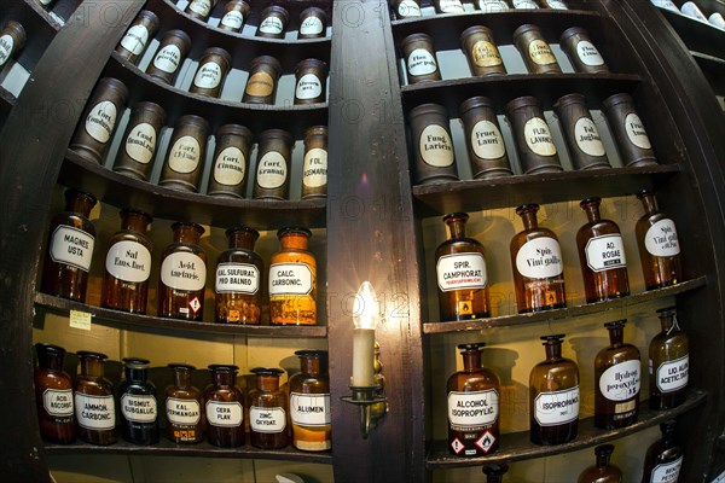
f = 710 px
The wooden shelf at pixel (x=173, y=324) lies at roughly 1.3 m from the camera.
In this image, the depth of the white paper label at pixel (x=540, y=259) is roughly 1.4 m.
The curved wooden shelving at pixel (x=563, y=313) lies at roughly 1.3 m from the camera.
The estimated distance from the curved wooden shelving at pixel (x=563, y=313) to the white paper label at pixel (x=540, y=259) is 0.1 m.
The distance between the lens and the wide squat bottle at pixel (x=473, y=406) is 1.3 m.
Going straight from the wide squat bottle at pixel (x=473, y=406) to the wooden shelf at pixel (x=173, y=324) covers 0.6 m.
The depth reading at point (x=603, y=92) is 1.6 m.
